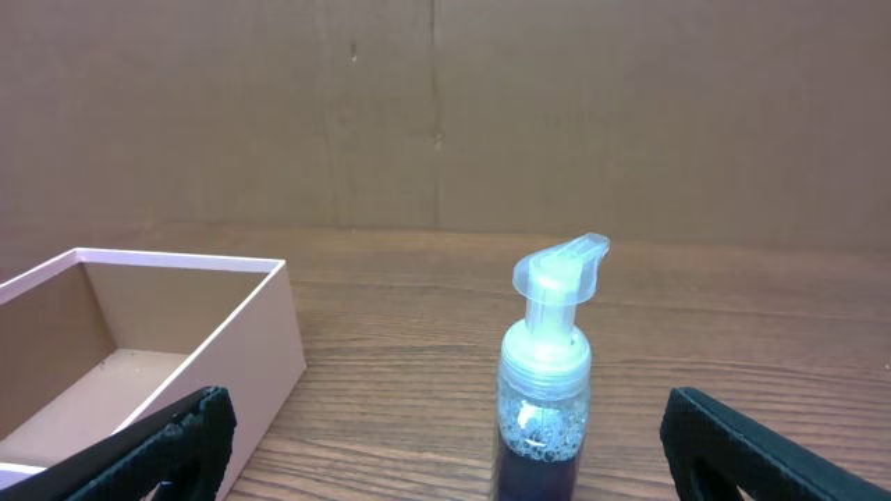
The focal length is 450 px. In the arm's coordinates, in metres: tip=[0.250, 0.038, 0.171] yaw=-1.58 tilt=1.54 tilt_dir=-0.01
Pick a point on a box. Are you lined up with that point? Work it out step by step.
Box: pixel (134, 327)
Spot straight below the gripper: below the picture
Gap right in the picture: about -0.275 m
Gap up in the picture: about 0.251 m
Picture right, in the arm's axes = (cos(yaw), sin(yaw)) = (cos(-1.58), sin(-1.58)) = (-0.009, -1.000)
Picture up, in the arm's axes = (-sin(yaw), cos(yaw)) = (1.000, -0.009)
Move = gap right * picture right + gap up * picture up = -0.275 * (-0.009, -1.000) + 0.251 * (1.000, -0.009) = (0.253, 0.273) m
New position = tip + move = (0.250, 0.038) + (0.253, 0.273) = (0.503, 0.311) m
Distance to move = sqrt(0.253^2 + 0.273^2) = 0.372 m
Lined up (within 0.02 m)? 0.372 >= 0.02, so no
